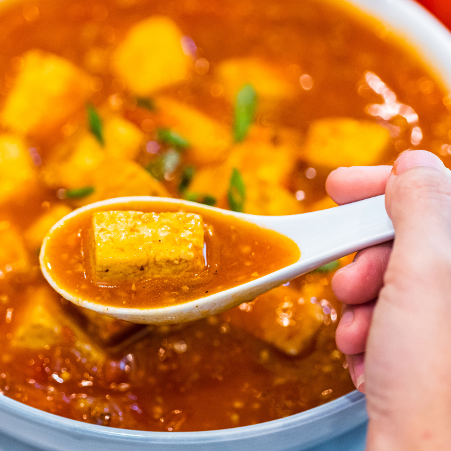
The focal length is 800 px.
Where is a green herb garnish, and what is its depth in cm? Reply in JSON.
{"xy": [244, 111], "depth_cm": 28.5}
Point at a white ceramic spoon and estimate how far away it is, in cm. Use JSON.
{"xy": [302, 231], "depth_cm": 22.8}
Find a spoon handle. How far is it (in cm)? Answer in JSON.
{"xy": [373, 222], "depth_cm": 22.0}
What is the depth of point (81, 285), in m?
0.227
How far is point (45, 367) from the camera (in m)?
0.256
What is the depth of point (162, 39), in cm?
30.2
